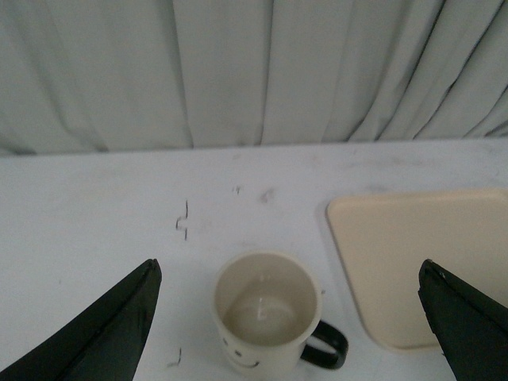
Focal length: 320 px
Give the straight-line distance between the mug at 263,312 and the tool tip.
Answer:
approx. 0.265 m
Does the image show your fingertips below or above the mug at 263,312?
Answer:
above
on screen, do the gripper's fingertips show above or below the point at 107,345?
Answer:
above
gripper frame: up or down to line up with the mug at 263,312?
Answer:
down
